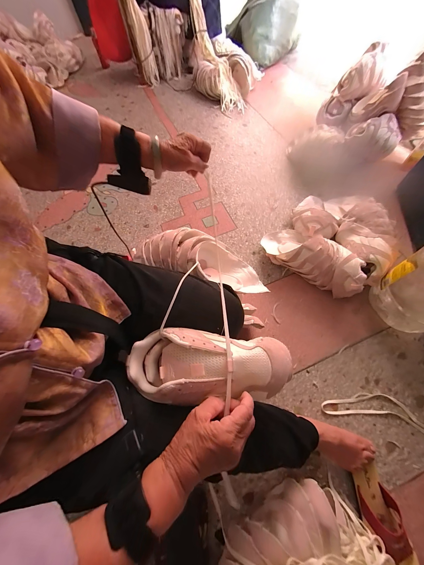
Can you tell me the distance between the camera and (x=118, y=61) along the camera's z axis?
1517 mm

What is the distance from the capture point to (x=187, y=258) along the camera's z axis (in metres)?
0.514

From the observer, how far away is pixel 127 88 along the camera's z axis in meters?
1.518

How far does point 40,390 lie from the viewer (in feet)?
0.684

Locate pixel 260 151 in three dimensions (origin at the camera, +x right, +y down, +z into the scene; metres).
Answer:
(0.268, -0.724, 1.133)

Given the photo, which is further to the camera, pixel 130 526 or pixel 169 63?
pixel 169 63

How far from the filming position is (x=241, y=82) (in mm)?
1318

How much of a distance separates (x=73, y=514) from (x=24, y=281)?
0.240 metres

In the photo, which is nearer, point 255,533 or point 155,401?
point 155,401

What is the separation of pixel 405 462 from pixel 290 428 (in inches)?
15.04

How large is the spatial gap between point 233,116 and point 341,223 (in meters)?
1.037

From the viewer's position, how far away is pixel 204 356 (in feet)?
0.992

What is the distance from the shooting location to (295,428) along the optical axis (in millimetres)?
436

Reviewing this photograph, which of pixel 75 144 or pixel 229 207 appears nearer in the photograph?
pixel 75 144

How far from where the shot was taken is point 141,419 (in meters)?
0.280

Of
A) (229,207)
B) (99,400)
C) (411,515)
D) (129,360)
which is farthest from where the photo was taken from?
(229,207)

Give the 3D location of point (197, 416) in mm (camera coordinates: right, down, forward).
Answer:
(-17, 163, 249)

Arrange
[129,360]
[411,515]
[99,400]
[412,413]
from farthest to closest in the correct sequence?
1. [412,413]
2. [411,515]
3. [129,360]
4. [99,400]

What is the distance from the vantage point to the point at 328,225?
2.463 ft

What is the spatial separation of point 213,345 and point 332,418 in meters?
0.521

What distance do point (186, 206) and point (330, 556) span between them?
110.3 centimetres

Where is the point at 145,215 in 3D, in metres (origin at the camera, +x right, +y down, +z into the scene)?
(-0.315, -0.315, 0.968)

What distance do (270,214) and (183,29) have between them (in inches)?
62.66
